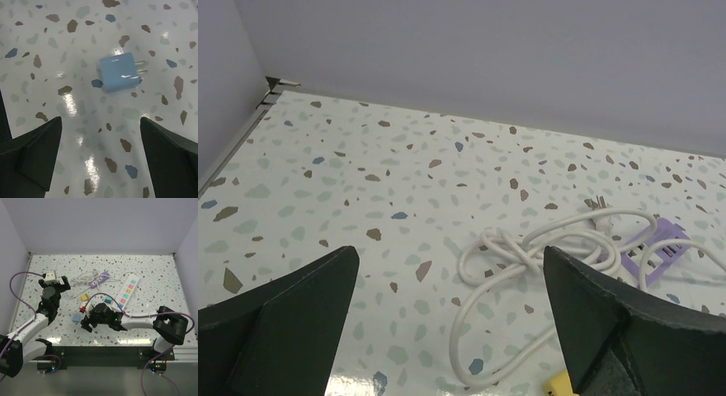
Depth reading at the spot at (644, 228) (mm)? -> 396mm.
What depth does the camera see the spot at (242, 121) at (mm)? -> 500mm.
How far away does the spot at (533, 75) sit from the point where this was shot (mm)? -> 508mm.
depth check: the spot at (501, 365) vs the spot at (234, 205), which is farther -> The spot at (234, 205).
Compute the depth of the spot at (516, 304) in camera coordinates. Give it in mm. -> 345mm.
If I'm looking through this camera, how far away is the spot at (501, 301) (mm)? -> 346mm.
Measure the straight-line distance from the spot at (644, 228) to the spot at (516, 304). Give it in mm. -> 190mm.
